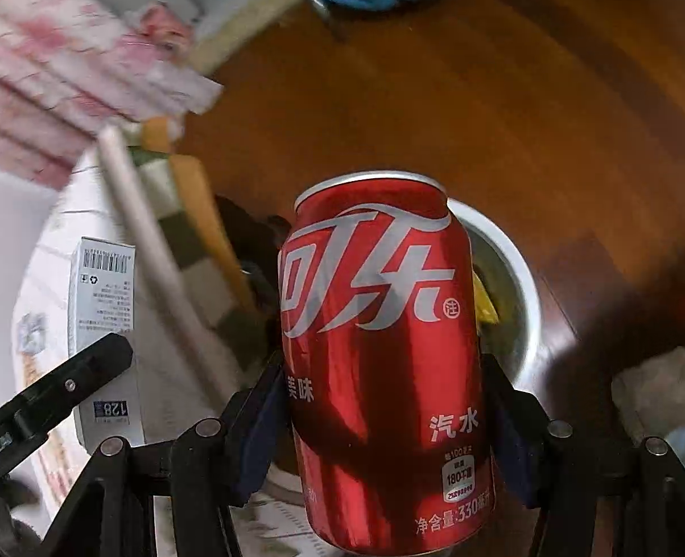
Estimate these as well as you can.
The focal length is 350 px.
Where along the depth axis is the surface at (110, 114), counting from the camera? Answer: It's roughly 793 mm from the lens.
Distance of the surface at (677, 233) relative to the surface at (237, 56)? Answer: Approximately 1276 mm.
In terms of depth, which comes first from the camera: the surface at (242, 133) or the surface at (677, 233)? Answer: The surface at (677, 233), it seems.
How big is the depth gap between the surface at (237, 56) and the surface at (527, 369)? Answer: My estimate is 705 mm.
